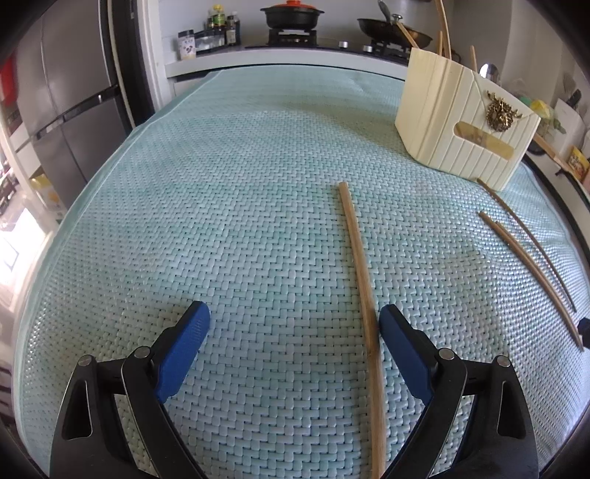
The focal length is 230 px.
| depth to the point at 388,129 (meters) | 0.26 |
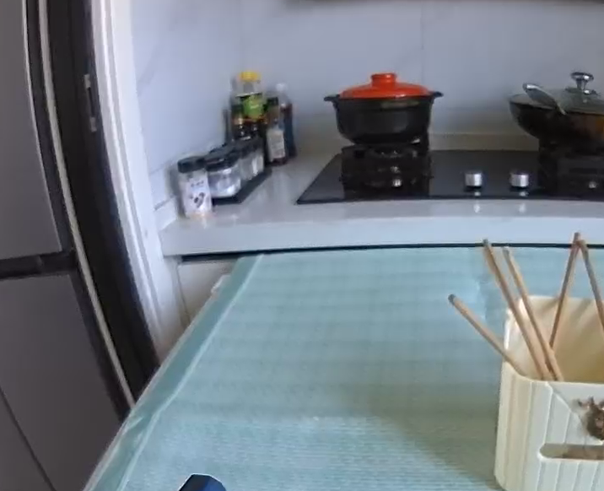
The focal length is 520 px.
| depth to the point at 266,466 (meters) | 0.45 |
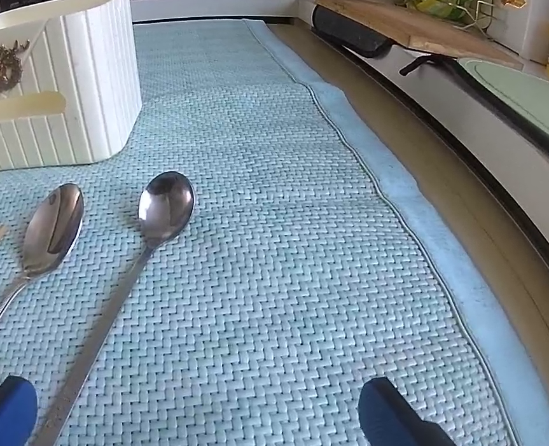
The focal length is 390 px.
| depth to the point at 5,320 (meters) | 0.17 |
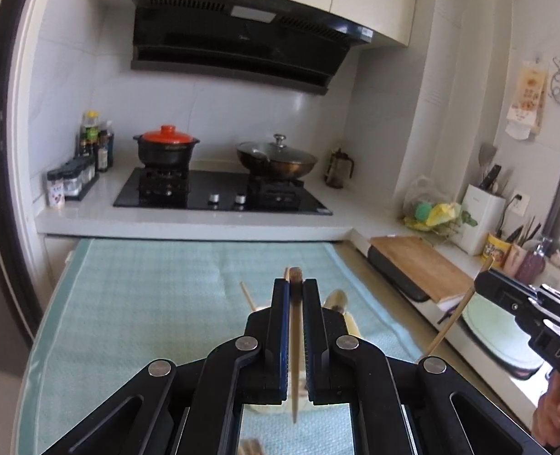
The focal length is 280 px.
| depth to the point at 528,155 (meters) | 0.73 |
